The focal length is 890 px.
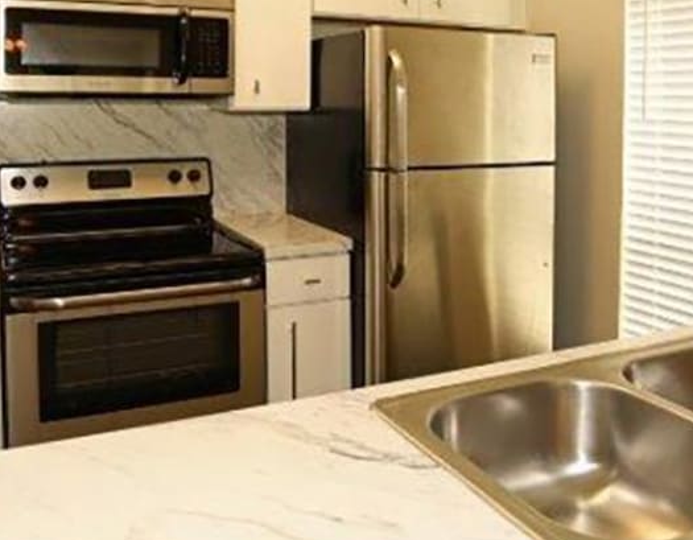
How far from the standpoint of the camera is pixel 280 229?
128 inches

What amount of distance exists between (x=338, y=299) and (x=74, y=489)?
1943mm

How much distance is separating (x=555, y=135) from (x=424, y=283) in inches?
32.8

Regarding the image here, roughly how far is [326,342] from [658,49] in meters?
1.55

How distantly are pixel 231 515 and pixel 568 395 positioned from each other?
26.8 inches

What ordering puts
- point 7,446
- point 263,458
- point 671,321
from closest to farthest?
point 263,458 < point 7,446 < point 671,321

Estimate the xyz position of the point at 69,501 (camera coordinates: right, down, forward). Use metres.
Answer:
(-0.32, 0.27, 1.06)

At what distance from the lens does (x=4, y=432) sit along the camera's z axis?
103 inches

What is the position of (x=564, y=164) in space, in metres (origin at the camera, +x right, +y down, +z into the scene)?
(0.88, -0.43, 3.54)

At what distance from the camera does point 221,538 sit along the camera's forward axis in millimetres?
969

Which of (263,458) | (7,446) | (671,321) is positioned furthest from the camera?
(671,321)

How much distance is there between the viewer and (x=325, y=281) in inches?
117

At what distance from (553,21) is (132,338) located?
207 cm

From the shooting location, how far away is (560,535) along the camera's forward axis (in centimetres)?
96

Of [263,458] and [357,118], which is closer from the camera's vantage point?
[263,458]

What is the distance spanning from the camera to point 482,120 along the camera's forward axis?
2959 mm

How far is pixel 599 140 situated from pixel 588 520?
2238 mm

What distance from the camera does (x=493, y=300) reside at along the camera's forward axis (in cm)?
309

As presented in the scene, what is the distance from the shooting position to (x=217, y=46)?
3008 millimetres

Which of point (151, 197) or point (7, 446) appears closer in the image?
point (7, 446)

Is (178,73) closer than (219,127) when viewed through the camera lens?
Yes

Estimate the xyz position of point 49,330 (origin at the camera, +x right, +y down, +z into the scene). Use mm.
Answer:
(-851, 173, 2583)

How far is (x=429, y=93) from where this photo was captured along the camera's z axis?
9.34 ft
